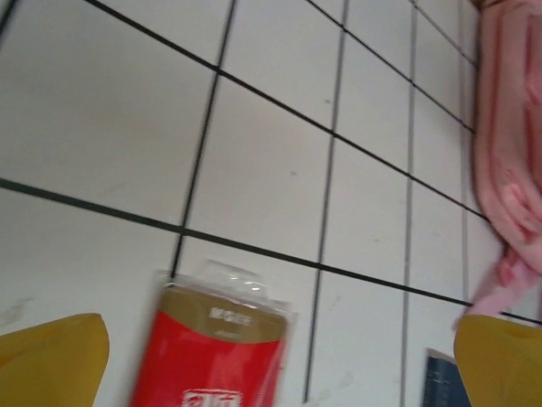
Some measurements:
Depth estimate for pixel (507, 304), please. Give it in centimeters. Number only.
40.7
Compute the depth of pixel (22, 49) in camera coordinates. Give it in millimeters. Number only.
158
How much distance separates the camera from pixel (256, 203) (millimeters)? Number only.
221
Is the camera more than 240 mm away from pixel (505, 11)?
yes
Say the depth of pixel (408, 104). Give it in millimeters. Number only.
343
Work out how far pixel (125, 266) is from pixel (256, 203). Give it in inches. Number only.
3.3
